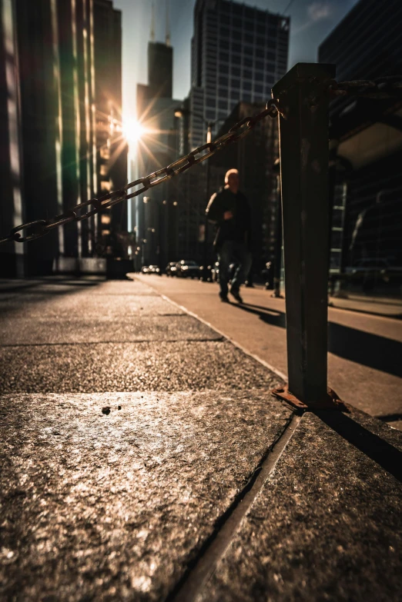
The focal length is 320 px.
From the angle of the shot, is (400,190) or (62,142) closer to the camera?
(400,190)

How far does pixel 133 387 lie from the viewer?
1.44 m

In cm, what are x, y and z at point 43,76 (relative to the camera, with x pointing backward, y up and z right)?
(-1702, 1205, -844)

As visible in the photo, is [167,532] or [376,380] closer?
[167,532]

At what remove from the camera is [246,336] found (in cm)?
286

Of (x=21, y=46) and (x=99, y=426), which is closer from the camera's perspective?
(x=99, y=426)

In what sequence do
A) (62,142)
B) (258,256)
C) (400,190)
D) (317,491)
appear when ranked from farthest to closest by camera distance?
1. (258,256)
2. (62,142)
3. (400,190)
4. (317,491)

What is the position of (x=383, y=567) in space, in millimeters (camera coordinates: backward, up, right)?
(-519, -436, 298)

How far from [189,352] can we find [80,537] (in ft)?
4.94

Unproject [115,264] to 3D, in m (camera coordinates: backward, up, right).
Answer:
(-16.06, 1.87, -4.30)

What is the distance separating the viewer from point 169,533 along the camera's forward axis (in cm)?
57

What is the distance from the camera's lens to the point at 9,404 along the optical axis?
109 cm

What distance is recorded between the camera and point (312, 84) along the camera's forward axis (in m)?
1.08

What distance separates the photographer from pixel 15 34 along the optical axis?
42.0 feet

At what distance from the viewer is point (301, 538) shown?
57cm

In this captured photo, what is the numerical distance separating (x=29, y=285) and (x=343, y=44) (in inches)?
2702

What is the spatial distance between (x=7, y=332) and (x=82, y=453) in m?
2.06

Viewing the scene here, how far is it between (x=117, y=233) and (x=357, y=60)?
49407mm

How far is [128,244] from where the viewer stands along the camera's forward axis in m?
24.4

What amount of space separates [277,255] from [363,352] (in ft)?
16.8

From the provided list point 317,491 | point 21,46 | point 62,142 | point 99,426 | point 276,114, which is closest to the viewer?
point 317,491

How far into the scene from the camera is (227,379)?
156cm

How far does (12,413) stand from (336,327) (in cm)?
341
